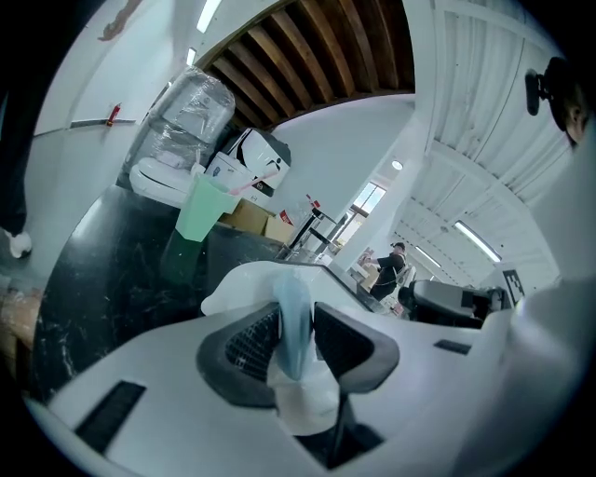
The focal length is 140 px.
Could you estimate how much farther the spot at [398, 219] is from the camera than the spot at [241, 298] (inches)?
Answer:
160.5 inches
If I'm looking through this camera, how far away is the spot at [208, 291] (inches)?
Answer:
5.5 inches
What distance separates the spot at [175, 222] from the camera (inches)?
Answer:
7.4 inches
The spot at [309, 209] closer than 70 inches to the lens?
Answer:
yep
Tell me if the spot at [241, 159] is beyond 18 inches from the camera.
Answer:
yep
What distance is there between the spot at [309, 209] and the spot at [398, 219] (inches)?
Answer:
177.5 inches
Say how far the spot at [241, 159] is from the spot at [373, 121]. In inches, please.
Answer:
55.0 inches
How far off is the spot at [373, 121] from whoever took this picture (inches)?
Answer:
44.3 inches
